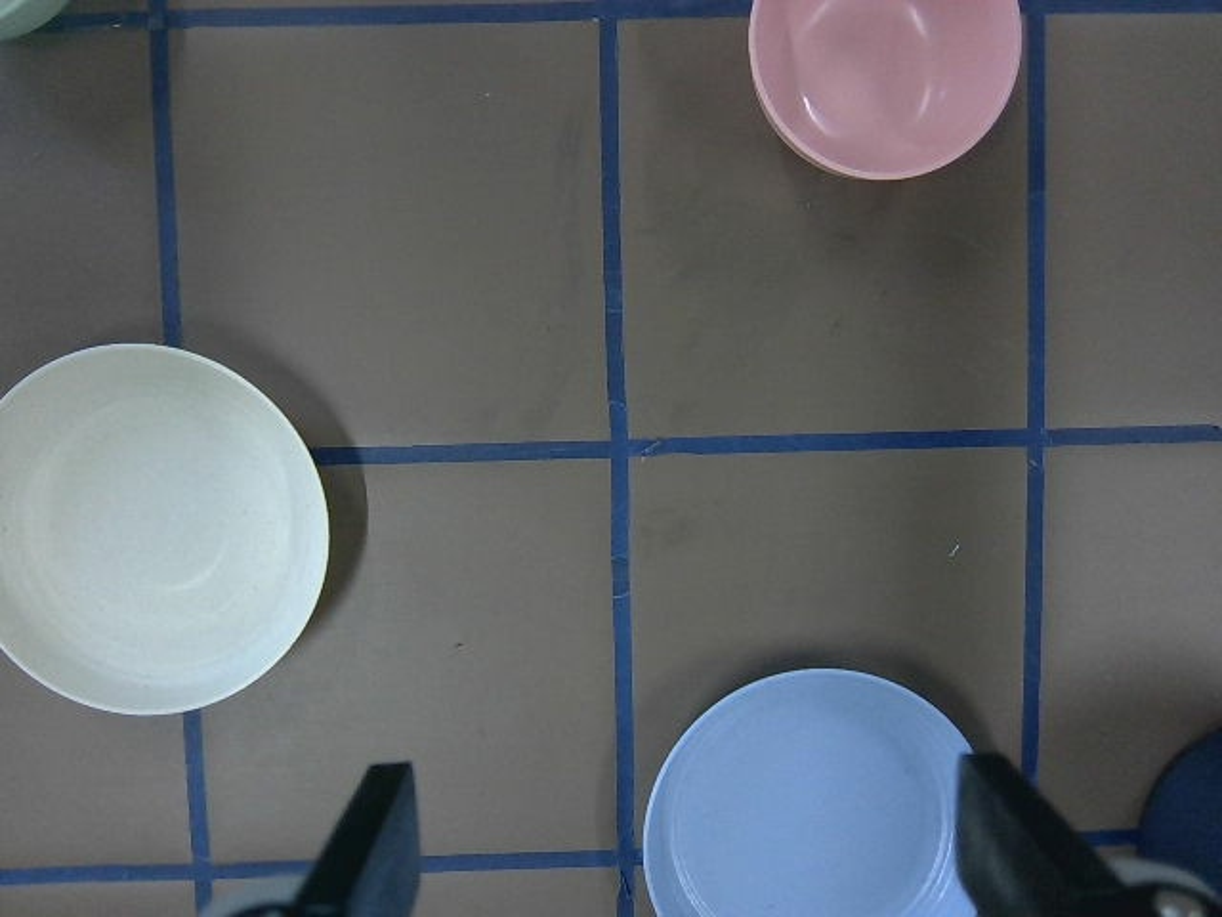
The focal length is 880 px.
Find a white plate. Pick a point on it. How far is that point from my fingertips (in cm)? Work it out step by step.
Where the fingertips would meet: at (682, 784), depth ~ 16.0 cm
White plate: at (153, 530), depth ~ 49.3 cm
Ahead = object depth - fingertip depth = 49.3 - 16.0 = 33.3 cm
Right of the fingertips ~ -27.3 cm
Down from the fingertips ~ -1.7 cm
Total distance = sqrt(ahead**2 + right**2 + down**2) = sqrt(33.3**2 + (-27.3)**2 + (-1.7)**2) = 43.1 cm
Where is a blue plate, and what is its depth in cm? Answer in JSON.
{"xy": [812, 803], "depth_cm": 51.7}
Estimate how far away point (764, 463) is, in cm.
50.3
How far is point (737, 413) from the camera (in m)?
0.50
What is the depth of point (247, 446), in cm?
48.7
